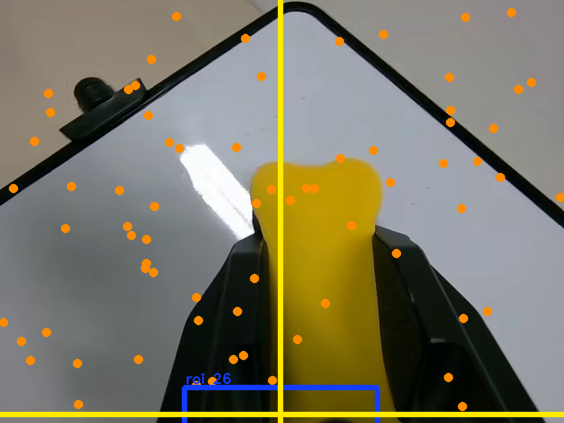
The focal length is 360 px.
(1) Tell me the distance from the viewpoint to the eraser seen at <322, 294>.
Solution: 8.7 cm.
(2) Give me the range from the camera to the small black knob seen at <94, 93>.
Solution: 12.2 cm.
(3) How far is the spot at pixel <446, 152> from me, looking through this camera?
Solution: 11.7 cm.
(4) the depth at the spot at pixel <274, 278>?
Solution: 8.8 cm.
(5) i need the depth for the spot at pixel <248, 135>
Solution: 12.1 cm.
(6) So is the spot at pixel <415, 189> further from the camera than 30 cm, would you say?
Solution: No.
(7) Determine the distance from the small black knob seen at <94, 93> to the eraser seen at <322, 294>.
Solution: 10.2 cm.
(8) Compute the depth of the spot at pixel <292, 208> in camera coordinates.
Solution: 9.4 cm.
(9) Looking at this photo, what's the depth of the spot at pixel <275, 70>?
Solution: 12.8 cm.
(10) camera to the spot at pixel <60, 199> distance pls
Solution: 11.2 cm.
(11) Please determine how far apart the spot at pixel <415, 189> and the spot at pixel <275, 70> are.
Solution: 6.4 cm.
